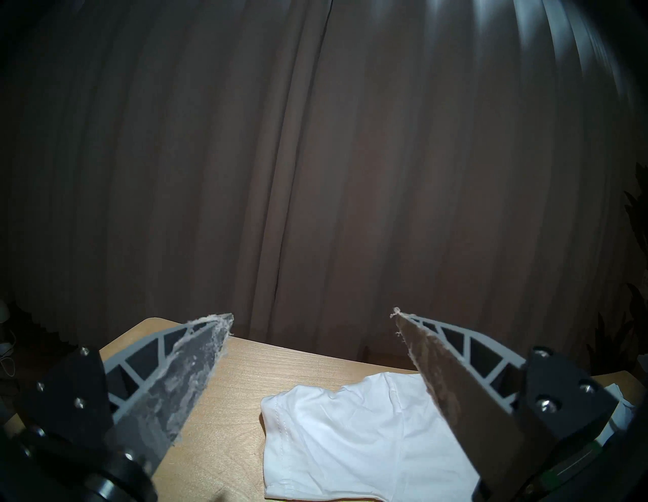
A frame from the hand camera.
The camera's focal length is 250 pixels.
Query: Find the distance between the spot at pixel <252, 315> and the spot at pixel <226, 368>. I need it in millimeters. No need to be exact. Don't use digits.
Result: six hundred seventy-three millimetres
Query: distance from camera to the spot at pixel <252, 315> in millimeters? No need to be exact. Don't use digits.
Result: nine hundred seventy-eight millimetres
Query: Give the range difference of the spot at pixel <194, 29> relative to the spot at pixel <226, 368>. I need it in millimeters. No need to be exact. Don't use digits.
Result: four hundred seventy-eight millimetres
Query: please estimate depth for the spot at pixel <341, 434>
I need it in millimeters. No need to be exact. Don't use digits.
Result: two hundred forty-one millimetres
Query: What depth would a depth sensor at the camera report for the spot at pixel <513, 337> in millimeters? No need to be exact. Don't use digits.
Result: one thousand seven millimetres
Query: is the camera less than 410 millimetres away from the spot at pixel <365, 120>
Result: nope
